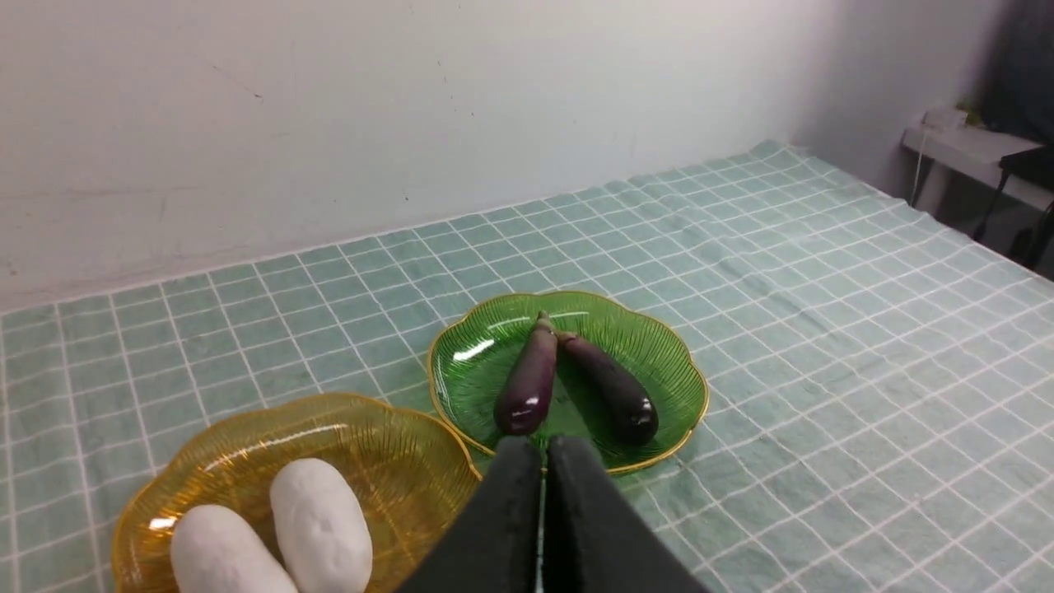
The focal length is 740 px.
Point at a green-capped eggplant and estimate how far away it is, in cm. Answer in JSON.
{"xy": [521, 406], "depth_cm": 61.1}
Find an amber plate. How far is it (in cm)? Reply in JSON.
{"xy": [393, 450], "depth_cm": 60.6}
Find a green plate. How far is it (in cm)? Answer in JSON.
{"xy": [473, 351], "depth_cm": 70.2}
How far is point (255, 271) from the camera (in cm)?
81.7
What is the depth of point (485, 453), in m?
0.584
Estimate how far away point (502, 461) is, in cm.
10.5
